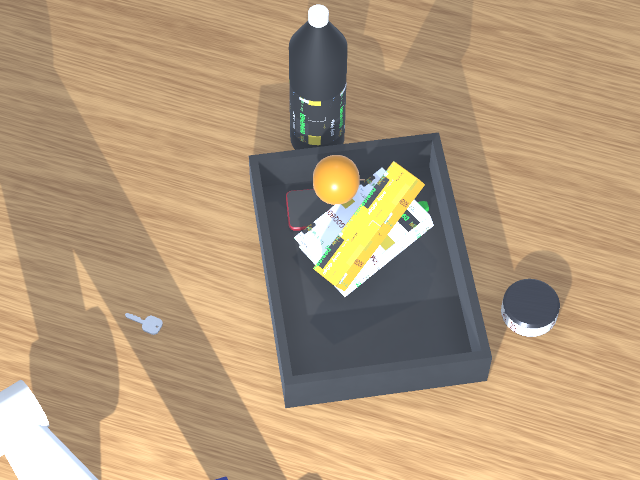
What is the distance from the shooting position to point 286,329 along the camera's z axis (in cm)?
234.2

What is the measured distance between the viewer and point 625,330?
234.8cm

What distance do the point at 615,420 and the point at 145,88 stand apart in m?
0.934

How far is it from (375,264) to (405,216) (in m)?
0.087

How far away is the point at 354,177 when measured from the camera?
235.5 cm

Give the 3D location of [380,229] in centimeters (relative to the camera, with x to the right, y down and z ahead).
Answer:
(8.9, -1.5, 229.2)

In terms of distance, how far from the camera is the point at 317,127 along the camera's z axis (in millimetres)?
2434

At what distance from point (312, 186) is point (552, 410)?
523mm

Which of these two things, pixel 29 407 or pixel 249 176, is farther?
pixel 249 176

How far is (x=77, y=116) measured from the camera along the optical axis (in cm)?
255.0

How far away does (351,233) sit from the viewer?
230.1cm

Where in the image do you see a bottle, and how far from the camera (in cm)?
(317,82), 233.6 cm

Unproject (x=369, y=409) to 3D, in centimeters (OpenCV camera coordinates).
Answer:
(7.2, 24.7, 227.7)

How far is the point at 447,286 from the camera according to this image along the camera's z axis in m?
2.383

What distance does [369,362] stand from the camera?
231.4cm

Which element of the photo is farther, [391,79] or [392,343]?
[391,79]

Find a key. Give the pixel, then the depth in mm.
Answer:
(147, 323), 2345 mm

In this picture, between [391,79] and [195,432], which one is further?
[391,79]

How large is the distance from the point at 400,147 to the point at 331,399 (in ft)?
1.398
